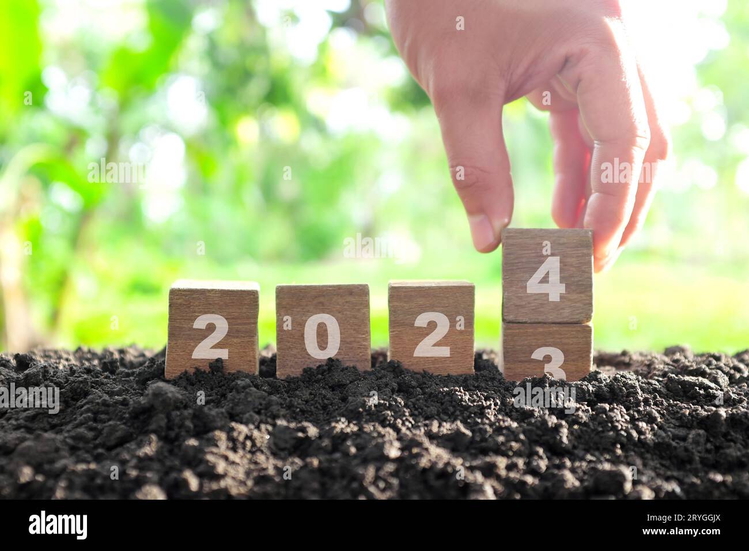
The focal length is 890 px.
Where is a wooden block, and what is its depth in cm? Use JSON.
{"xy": [212, 325], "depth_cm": 29.7}
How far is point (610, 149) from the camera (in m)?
0.303
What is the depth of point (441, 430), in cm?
25.6
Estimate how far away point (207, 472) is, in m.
0.234
